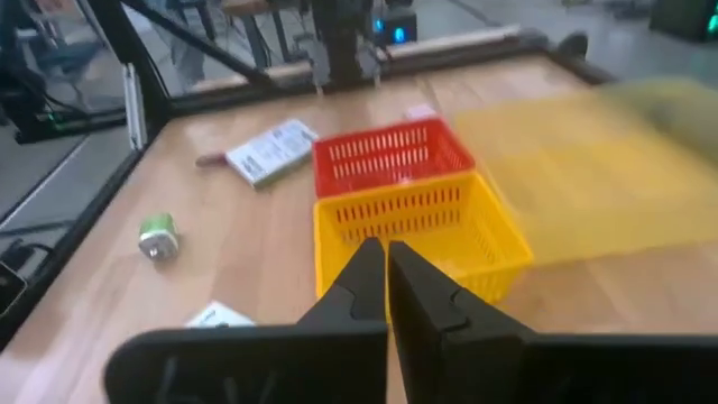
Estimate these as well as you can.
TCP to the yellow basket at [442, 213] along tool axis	23.2 centimetres
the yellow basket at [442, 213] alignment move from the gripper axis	right by 7.0 centimetres, down by 8.0 centimetres
